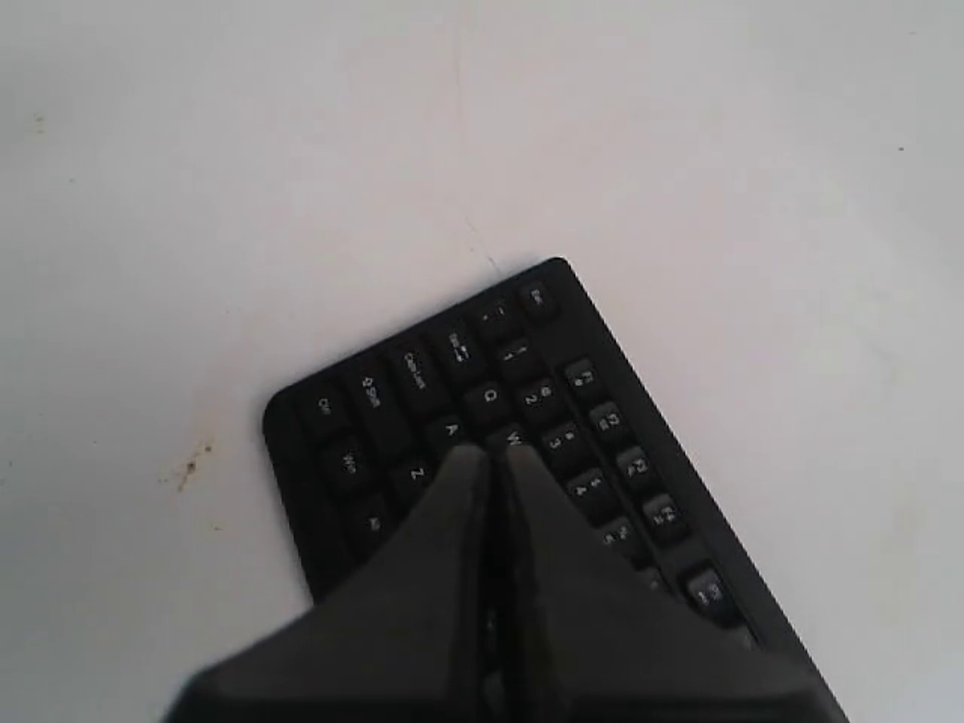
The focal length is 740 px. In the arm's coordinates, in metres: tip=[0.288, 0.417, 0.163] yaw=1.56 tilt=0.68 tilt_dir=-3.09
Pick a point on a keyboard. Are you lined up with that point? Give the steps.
Keyboard: at (520, 365)
Spot straight below the gripper: (496, 565)
Offset right in the picture ≈ 0.009 m
Offset up in the picture ≈ 0.072 m
Picture right, in the arm's axes = (cos(yaw), sin(yaw)) = (cos(1.56), sin(1.56)) = (0.011, 1.000)
Picture up, in the arm's axes = (-sin(yaw), cos(yaw)) = (-1.000, 0.011)
Move = offset right × picture right + offset up × picture up = 0.009 × (0.011, 1.000) + 0.072 × (-1.000, 0.011) = (-0.072, 0.010) m
Target = tip + move = (0.288, 0.417) + (-0.072, 0.010) = (0.216, 0.427) m
Length of the move = √((-0.072)² + 0.010²) = 0.073 m
Lined up (within 0.02 m)? 0.073 ≥ 0.02, so no
